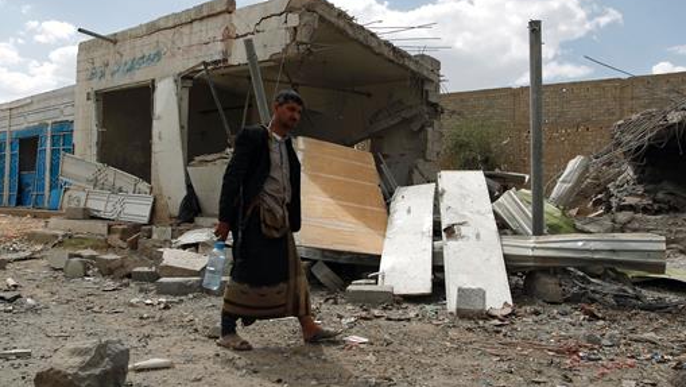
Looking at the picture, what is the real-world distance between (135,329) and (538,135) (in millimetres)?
3472

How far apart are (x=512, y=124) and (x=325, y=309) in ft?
55.2

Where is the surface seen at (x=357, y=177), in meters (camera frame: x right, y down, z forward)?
(0.18, -0.20, 7.24)

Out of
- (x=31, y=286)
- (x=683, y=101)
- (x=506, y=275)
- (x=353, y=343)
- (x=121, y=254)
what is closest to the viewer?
(x=353, y=343)

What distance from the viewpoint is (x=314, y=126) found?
455 inches

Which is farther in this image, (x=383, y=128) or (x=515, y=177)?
(x=383, y=128)

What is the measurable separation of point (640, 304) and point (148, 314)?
3862 mm

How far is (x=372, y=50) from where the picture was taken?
9.12 m

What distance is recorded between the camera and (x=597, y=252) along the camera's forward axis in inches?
184

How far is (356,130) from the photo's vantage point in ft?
39.1

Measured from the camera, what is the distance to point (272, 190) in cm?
341

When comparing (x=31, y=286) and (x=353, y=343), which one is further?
(x=31, y=286)

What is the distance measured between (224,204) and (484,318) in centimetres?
211

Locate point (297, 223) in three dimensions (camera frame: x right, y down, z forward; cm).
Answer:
(-28, 18, 357)

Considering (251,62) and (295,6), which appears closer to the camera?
(251,62)

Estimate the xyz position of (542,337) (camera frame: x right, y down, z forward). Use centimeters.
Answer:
(130, 94, 379)

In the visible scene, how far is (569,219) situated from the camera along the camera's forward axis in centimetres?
612

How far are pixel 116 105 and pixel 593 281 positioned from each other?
950 centimetres

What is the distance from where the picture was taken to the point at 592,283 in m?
4.95

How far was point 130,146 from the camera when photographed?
11.6 meters

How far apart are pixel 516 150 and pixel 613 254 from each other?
51.8 ft

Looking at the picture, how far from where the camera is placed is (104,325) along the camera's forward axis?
4.05 metres

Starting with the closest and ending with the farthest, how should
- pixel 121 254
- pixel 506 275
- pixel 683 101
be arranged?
pixel 506 275, pixel 121 254, pixel 683 101
